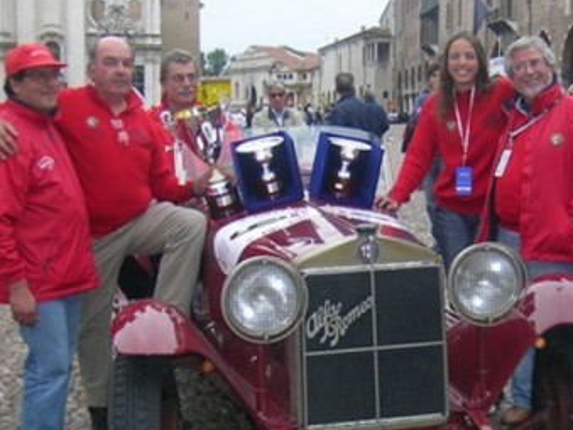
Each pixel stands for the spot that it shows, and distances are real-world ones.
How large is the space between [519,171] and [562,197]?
0.76 ft

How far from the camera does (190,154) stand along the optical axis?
4.76m

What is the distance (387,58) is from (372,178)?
63.8m

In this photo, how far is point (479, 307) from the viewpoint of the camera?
3205 millimetres

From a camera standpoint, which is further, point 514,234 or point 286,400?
point 514,234

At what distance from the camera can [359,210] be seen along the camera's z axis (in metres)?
4.14

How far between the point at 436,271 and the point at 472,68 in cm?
149

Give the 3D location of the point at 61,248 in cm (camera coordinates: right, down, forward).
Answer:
(-86, 13, 383)

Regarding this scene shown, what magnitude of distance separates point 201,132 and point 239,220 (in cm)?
99

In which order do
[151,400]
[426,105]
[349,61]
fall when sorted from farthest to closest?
[349,61], [426,105], [151,400]

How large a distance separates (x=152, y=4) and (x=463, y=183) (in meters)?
54.5

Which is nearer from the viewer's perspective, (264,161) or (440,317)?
(440,317)

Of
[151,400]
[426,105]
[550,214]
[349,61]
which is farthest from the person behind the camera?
[349,61]

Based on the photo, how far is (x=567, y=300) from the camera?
343 centimetres

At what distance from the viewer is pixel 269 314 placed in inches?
120

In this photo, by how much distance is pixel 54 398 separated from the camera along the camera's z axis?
3.98 m

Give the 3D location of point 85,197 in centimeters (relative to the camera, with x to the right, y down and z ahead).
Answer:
(-83, -7, 416)

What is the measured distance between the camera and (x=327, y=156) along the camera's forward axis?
4.22 m

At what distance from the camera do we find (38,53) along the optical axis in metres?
3.85

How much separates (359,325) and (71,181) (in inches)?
53.3

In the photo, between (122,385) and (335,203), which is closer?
(122,385)

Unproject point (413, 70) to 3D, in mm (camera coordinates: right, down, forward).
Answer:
(7235, -8245, 56976)

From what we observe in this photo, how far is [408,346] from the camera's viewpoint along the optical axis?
3.22m
